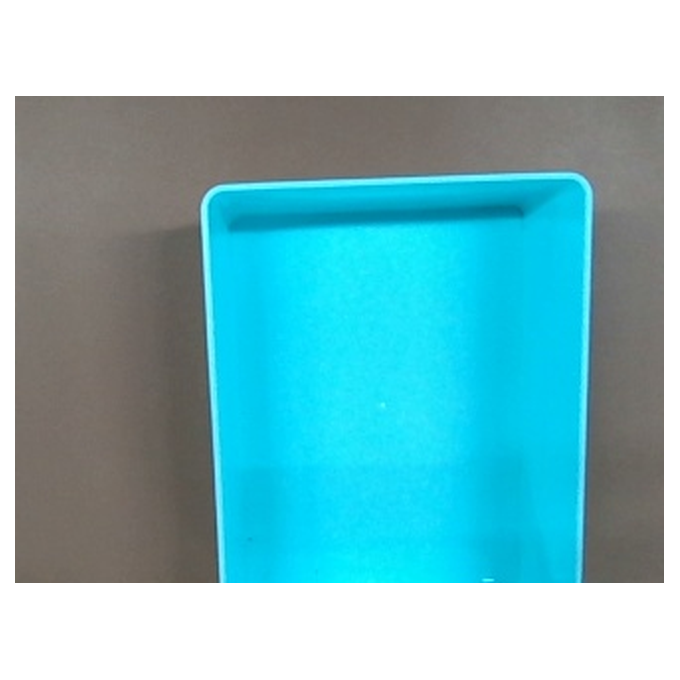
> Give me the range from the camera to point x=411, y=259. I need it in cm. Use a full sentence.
The distance from the camera to point x=411, y=259 is 57.6 cm.
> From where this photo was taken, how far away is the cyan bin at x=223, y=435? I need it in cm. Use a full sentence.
The camera sees the cyan bin at x=223, y=435 at a depth of 49.8 cm.
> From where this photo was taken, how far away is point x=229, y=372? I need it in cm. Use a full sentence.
The depth of point x=229, y=372 is 55.4 cm.
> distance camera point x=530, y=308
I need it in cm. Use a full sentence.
From the lens, point x=530, y=308 is about 56.6 cm away.
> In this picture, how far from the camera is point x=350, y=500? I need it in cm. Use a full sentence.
The estimated depth of point x=350, y=500 from the camera is 58.5 cm.
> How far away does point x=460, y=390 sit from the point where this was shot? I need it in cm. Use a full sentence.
The range from the camera to point x=460, y=390 is 58.5 cm.
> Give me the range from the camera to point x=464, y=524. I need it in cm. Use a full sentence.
The distance from the camera to point x=464, y=524 is 59.2 cm.
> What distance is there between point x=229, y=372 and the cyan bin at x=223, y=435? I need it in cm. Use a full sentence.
The straight-line distance between point x=229, y=372 and the cyan bin at x=223, y=435 is 6.9 cm.
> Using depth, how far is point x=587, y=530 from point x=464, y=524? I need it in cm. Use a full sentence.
The distance of point x=587, y=530 from point x=464, y=524 is about 9.6 cm.
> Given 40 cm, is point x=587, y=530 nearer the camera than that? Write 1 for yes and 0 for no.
0
